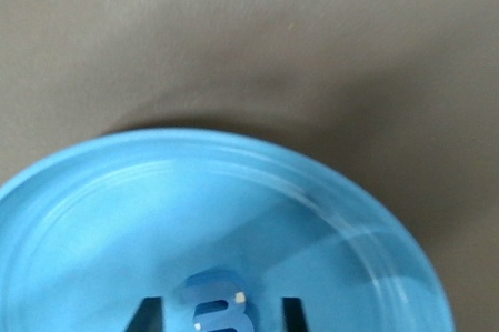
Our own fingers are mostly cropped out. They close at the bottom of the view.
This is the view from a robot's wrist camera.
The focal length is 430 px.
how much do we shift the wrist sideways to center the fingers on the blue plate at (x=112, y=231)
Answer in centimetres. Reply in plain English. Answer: The off-center distance of the blue plate at (x=112, y=231) from the gripper centerline is 4.1 cm left.
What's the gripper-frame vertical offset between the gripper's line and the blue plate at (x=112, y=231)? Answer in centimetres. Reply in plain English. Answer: Seen from the wrist camera, the blue plate at (x=112, y=231) sits off the gripper axis vertically, at 3.4 cm up.
